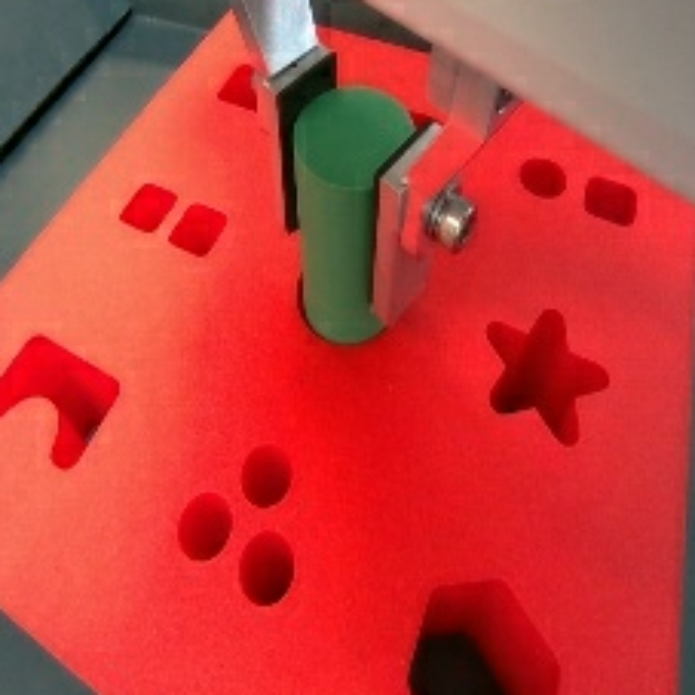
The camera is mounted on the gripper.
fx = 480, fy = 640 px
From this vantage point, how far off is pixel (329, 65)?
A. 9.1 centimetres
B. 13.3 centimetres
B.
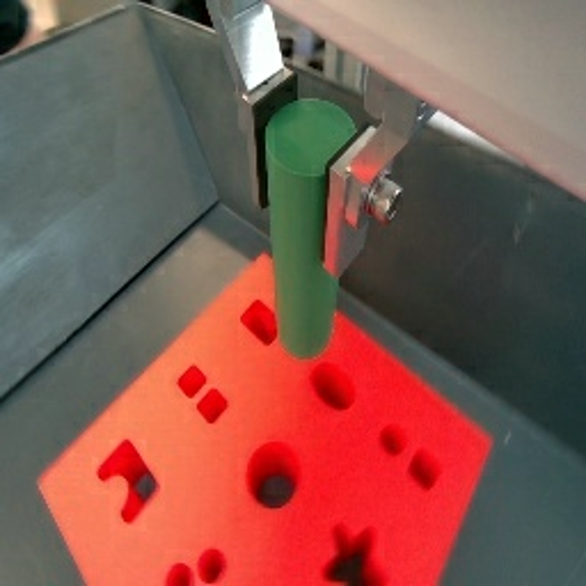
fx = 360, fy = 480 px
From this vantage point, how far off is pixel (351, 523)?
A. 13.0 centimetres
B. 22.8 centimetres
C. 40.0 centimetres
B.
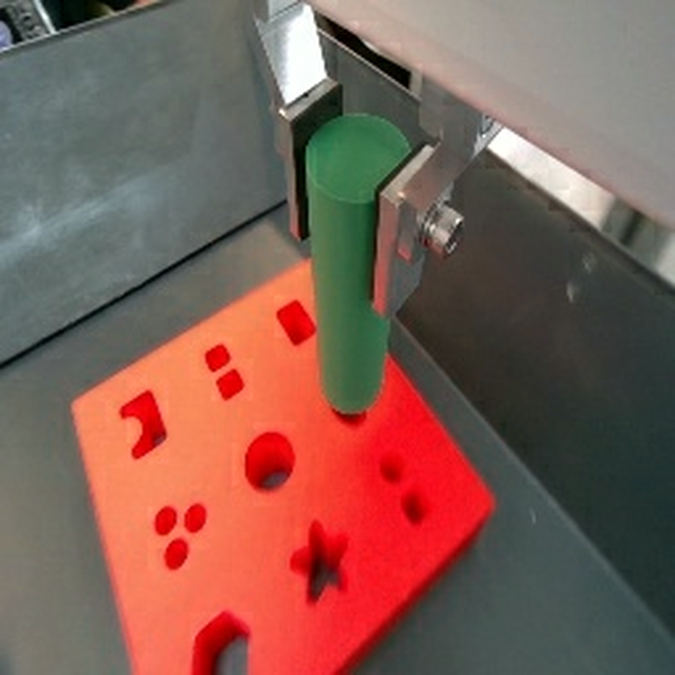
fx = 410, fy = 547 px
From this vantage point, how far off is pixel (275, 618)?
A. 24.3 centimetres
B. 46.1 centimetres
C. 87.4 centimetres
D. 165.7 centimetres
A.
